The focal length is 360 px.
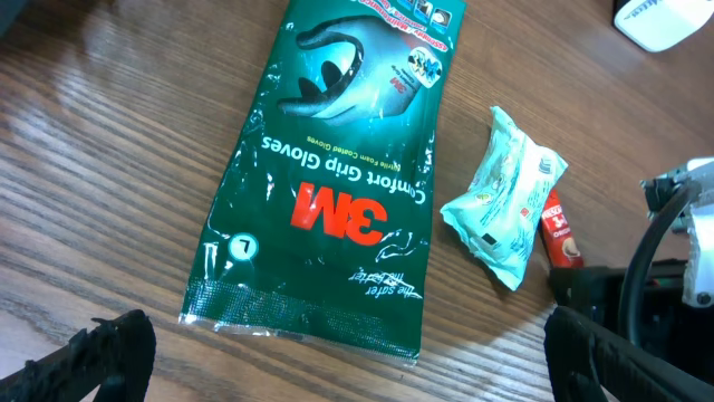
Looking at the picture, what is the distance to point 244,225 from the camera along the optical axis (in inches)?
8.07

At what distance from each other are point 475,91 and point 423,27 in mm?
73

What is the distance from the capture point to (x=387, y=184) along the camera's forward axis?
0.786 feet

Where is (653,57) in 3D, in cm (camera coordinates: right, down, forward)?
(37.3, -18.2, 45.1)

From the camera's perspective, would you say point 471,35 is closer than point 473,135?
No

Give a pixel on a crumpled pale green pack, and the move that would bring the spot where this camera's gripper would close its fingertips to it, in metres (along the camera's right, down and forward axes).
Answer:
(504, 194), offset (0.102, -0.038, 0.153)

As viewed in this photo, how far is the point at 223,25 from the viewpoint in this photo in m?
0.242

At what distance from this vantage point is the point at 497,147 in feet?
0.888

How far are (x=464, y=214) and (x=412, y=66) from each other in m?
0.117

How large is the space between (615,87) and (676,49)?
0.173 metres

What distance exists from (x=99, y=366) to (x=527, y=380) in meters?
0.281

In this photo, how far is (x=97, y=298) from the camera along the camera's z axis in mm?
181

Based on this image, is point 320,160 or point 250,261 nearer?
point 250,261

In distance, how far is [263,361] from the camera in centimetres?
20.3

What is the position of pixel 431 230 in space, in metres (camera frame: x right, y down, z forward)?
(0.049, 0.019, 0.243)

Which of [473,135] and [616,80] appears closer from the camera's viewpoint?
[473,135]

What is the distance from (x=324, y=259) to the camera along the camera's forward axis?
21.5cm

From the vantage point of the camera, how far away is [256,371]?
0.200 m
